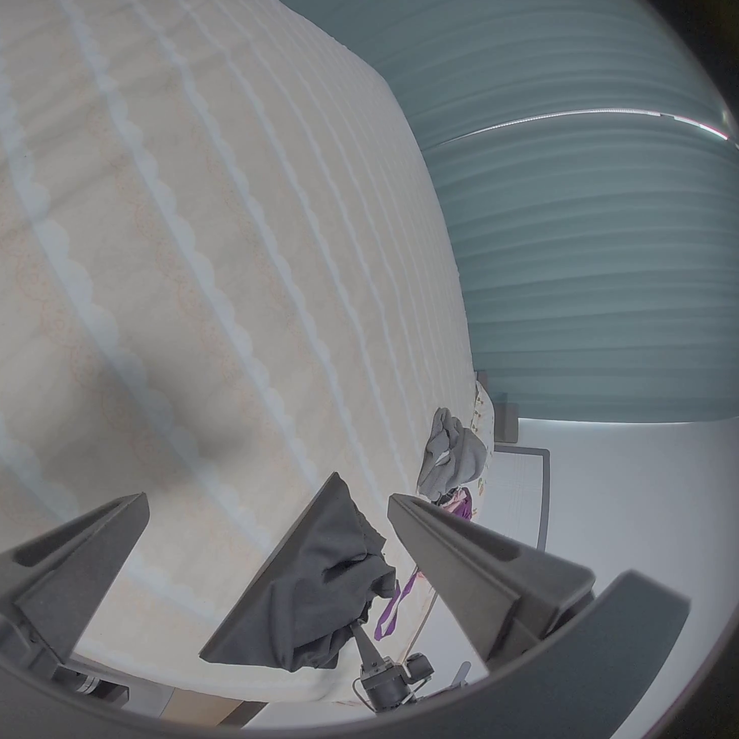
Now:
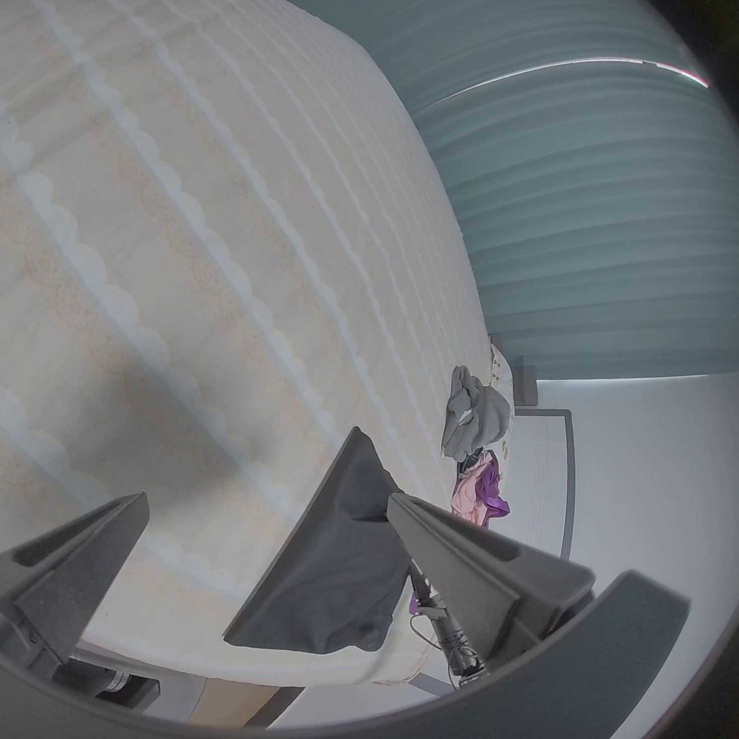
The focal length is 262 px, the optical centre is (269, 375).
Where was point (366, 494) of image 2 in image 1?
[337, 535]
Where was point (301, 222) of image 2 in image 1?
[305, 279]
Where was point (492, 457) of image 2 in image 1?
[466, 495]
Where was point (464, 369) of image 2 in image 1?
[446, 411]
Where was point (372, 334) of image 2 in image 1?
[359, 385]
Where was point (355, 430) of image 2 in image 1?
[334, 475]
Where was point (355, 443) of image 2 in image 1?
[332, 487]
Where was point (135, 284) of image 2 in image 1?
[147, 346]
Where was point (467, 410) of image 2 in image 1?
[445, 452]
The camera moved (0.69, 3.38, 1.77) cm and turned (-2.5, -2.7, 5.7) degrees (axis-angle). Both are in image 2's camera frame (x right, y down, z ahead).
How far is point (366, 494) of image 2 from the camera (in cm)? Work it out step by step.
Same point in image 1: (337, 535)
Lens distortion: too large to triangulate
Depth: about 23.9 cm
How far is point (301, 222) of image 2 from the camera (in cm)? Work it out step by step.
Same point in image 1: (305, 279)
Lens distortion: too large to triangulate
Depth: about 21.7 cm
